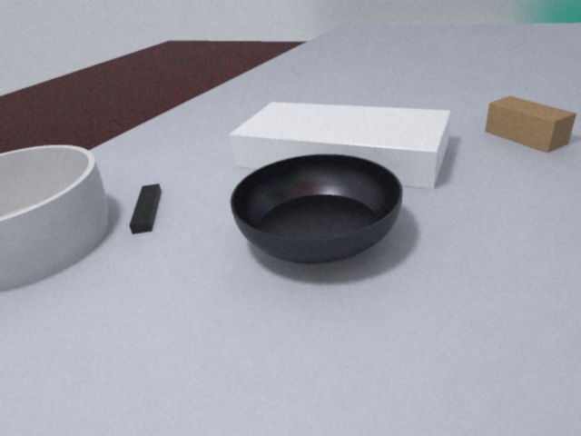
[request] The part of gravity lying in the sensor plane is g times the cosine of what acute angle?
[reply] 33°
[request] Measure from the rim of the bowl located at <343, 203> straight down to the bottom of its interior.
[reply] 30 mm
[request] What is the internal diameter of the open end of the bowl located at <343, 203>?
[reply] 119 mm
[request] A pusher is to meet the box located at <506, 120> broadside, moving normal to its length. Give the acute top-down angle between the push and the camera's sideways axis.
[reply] 25°
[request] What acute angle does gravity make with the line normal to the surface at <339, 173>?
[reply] 68°
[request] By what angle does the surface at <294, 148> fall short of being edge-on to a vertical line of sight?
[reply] 0°
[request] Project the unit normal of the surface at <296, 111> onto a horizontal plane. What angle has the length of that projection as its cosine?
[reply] 90°
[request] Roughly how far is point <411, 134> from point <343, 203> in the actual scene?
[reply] 95 mm
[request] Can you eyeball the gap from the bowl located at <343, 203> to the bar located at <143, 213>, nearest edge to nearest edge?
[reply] 80 mm
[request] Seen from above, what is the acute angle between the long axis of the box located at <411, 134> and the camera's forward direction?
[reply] 63°
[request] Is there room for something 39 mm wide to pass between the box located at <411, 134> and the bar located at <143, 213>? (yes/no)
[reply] yes
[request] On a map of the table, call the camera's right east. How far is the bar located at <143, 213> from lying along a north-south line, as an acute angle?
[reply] 4°
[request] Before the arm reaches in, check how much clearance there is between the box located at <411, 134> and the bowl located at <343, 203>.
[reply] 28 mm
